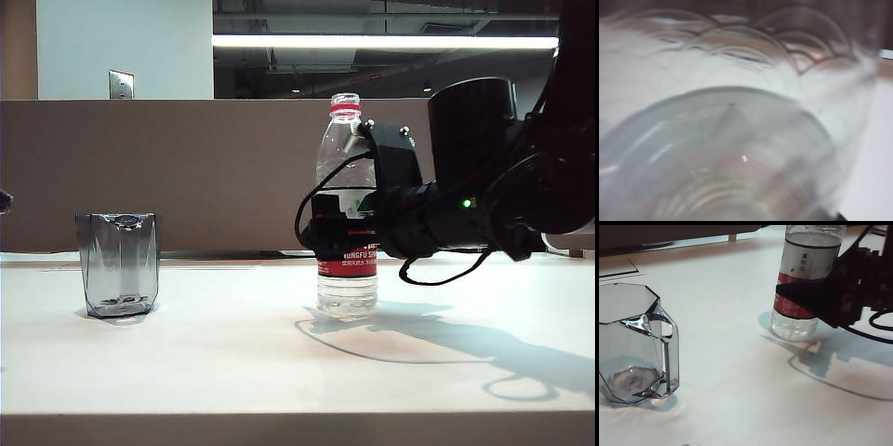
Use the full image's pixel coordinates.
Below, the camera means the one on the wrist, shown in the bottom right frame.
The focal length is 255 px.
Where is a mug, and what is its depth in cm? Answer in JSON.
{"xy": [622, 342], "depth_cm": 22.2}
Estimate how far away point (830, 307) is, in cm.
29.7
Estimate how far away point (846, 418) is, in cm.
26.3
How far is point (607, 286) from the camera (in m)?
0.260
